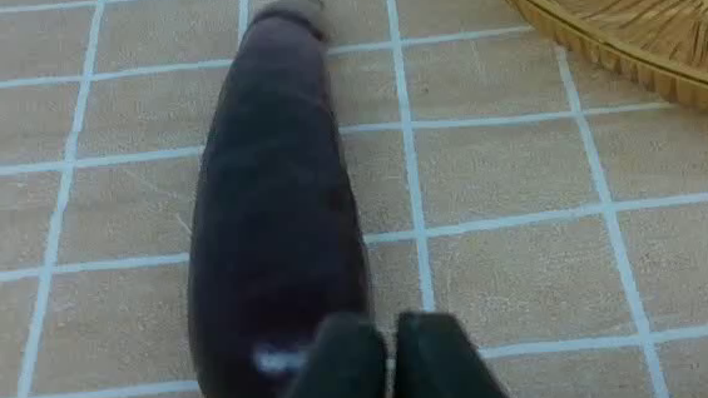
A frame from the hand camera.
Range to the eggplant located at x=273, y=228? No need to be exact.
24 centimetres.

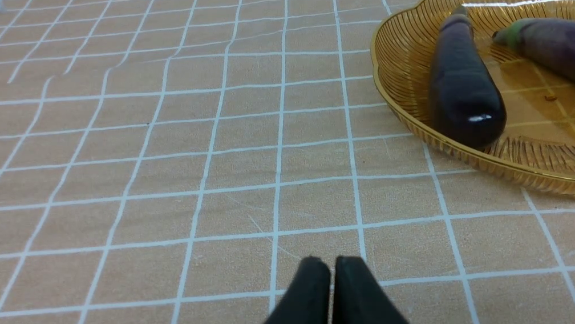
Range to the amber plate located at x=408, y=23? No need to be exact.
38 centimetres.

